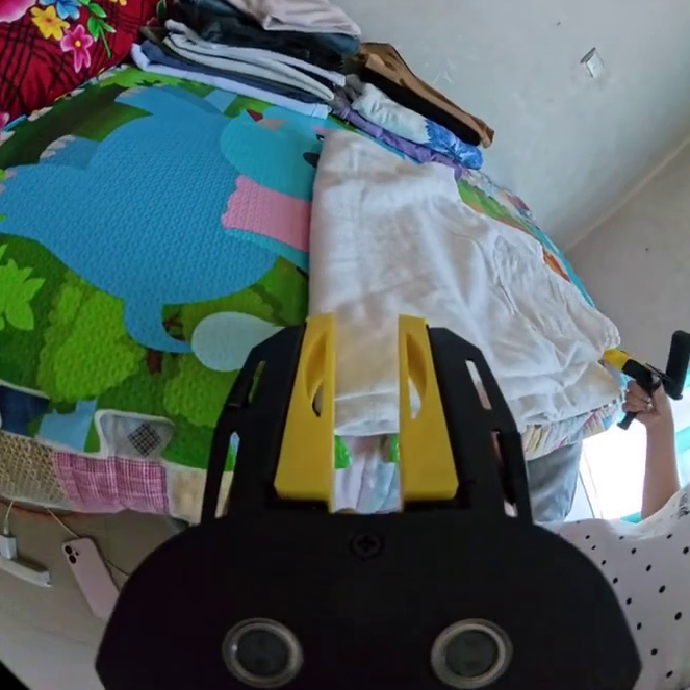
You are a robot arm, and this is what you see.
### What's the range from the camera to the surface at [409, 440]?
74 millimetres

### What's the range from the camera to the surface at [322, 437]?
77 millimetres

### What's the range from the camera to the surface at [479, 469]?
65 millimetres

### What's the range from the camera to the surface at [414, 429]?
76 millimetres

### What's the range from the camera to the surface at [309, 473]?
69 millimetres

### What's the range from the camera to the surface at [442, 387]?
86 millimetres

